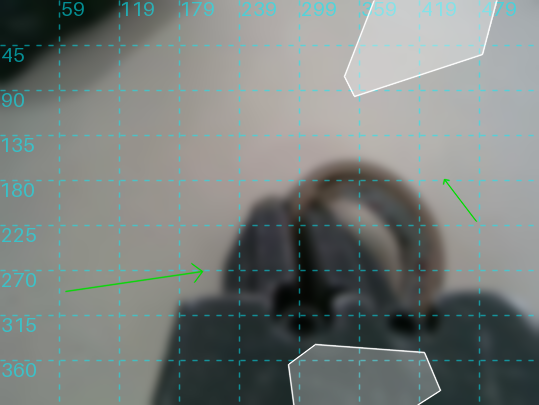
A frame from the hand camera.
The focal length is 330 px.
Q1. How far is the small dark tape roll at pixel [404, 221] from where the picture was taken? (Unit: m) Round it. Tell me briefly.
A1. Looks like 0.10 meters.

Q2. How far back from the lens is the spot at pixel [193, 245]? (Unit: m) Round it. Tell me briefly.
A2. About 0.10 meters from the camera.

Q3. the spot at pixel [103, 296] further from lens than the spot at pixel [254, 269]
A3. Yes.

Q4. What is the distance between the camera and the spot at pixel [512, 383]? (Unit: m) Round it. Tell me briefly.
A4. Close to 0.05 meters.

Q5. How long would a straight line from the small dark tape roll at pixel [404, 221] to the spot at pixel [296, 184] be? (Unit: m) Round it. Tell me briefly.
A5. About 0.04 meters apart.

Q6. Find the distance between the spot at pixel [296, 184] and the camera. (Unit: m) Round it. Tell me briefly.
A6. The camera is 0.11 meters from the spot at pixel [296, 184].

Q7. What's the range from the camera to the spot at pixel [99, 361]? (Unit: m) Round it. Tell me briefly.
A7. The spot at pixel [99, 361] sits about 0.09 meters away.

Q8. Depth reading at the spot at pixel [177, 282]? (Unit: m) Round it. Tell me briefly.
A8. 0.10 meters, roughly.

